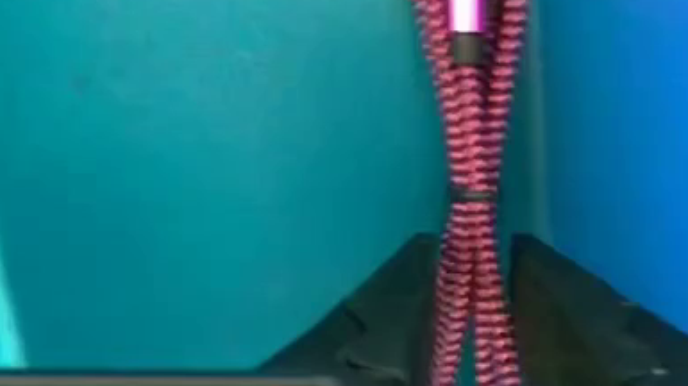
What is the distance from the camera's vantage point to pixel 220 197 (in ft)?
0.390

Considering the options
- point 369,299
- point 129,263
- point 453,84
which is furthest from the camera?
point 129,263

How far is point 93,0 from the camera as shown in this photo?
11.1 centimetres

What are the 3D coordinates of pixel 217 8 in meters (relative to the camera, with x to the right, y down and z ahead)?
(-0.023, -0.035, 0.110)

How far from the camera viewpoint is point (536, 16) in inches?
3.88

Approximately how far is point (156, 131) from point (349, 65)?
4.0 cm

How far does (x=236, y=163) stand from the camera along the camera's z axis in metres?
0.117

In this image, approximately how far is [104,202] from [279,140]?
0.120ft

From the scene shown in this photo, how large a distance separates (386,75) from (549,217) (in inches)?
1.59

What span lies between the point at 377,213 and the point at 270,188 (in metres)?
0.022

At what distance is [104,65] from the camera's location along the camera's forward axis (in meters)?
0.114

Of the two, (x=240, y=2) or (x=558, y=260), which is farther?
(x=240, y=2)

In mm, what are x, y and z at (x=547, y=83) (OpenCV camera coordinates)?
(37, -20, 99)

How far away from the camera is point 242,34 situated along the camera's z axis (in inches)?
4.37

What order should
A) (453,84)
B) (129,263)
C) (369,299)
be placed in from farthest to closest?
(129,263), (453,84), (369,299)

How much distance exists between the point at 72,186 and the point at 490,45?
0.085m

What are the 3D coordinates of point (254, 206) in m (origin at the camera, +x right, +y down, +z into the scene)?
(-0.017, 0.003, 0.119)

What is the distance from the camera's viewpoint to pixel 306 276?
12.2 cm

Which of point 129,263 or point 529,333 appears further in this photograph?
point 129,263

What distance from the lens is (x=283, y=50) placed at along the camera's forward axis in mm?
111

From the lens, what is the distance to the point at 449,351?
0.342 ft

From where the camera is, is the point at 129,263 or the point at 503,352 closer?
the point at 503,352

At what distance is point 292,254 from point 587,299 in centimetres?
6.3
